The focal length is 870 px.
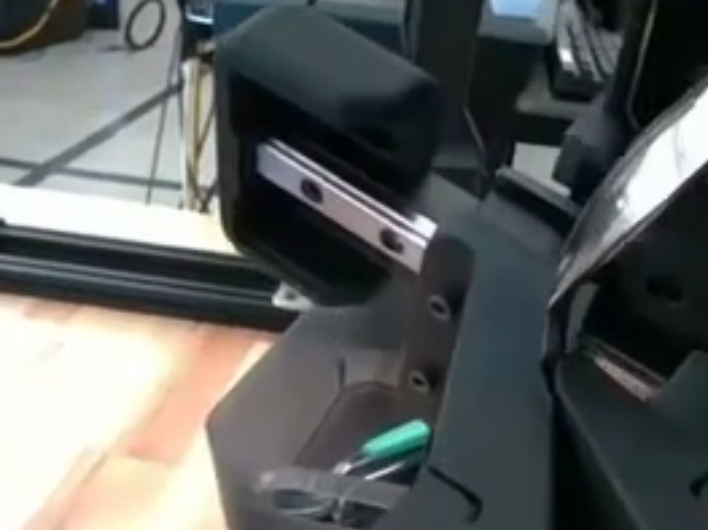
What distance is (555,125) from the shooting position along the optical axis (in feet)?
3.310

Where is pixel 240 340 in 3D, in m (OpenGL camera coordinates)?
(-0.076, -0.052, -0.621)

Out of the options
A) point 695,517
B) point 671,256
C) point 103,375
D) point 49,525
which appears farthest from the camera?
point 103,375

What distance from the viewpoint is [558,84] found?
3.318ft

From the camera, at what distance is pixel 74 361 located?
0.587 meters

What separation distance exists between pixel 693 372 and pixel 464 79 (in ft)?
1.367

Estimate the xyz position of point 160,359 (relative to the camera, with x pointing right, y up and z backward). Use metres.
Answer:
(-0.125, -0.062, -0.595)

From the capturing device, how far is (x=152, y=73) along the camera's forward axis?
4.323 m

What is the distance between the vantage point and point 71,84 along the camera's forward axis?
13.459 feet

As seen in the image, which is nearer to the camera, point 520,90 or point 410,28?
point 410,28

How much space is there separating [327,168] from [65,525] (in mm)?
345

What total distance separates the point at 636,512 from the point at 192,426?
0.489 m

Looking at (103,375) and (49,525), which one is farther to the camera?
(103,375)

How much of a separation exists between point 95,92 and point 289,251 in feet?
13.416

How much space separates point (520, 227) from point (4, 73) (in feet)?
14.556

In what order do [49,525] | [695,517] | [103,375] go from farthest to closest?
[103,375] → [49,525] → [695,517]

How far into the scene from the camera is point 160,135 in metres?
3.590

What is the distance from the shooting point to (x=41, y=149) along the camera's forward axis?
3366 millimetres

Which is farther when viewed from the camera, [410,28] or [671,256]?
[410,28]

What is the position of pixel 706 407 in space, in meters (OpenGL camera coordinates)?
(0.052, -0.021, -0.123)

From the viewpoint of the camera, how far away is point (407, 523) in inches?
2.61

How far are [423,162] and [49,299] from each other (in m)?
0.541

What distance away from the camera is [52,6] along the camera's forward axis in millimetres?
4574
